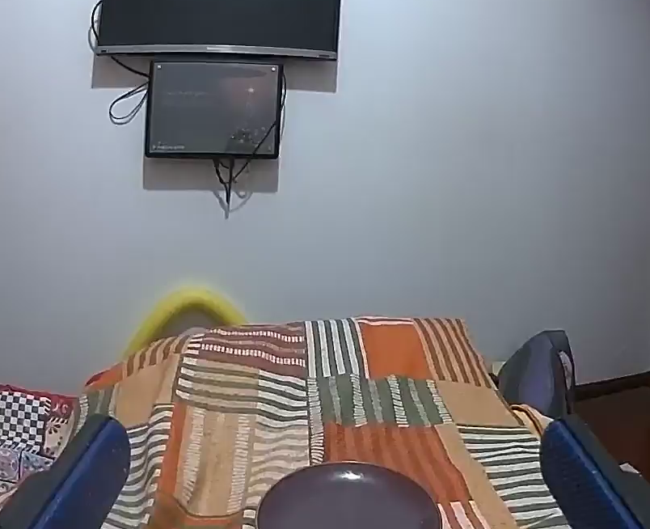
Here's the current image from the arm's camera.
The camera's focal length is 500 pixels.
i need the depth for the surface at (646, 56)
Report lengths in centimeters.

173.4 cm

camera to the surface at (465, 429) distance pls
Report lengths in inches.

27.0 in

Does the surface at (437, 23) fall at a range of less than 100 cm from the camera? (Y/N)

N

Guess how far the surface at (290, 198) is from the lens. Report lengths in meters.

1.537 m

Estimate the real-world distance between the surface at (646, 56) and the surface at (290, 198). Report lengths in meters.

1.707 m

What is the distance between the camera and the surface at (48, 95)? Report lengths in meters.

1.305 m

